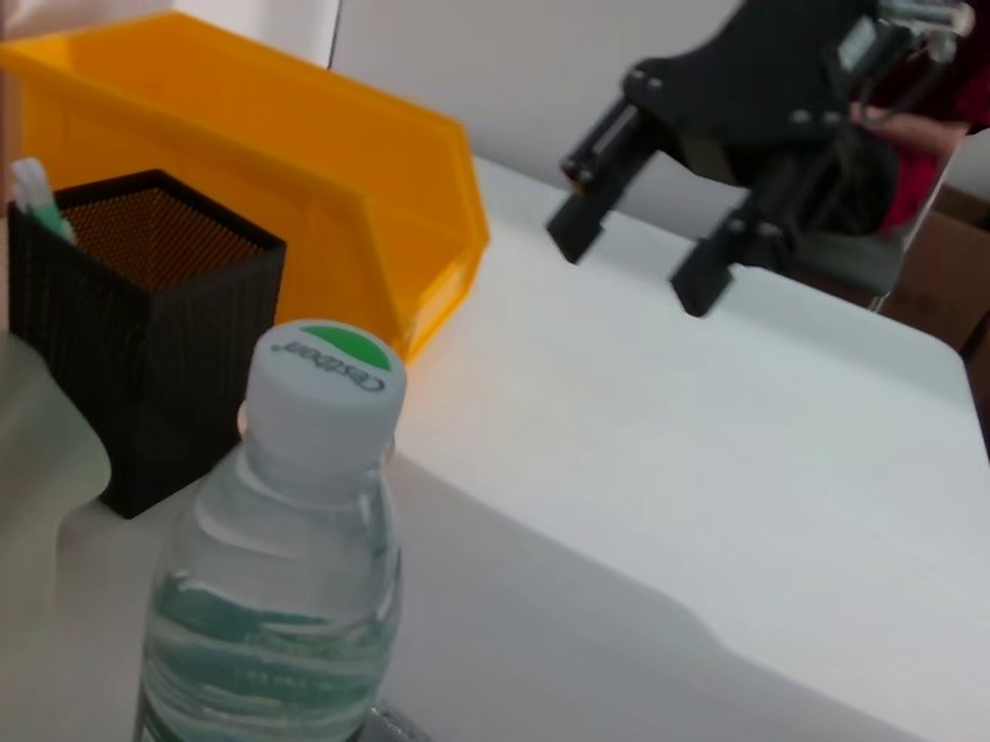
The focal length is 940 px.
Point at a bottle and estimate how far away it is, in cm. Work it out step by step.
Position in the image: (286, 588)
Edges: (179, 527), (397, 543)
Size in the image = √((397 - 179)² + (543 - 527)²) = 219 px
Physical size ≈ 4.8 cm
Depth = focal length × physical size / size in the image = 940 × 4.8 / 219 = 20.6 cm
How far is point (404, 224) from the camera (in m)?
0.541
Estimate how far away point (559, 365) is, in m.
0.573
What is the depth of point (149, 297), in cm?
31.6
